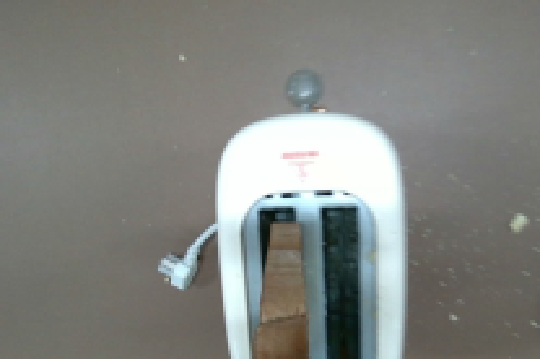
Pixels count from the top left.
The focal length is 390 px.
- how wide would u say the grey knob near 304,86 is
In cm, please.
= 2.6
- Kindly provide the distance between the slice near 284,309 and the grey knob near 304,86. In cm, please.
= 16.9
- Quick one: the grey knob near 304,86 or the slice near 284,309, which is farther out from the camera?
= grey knob
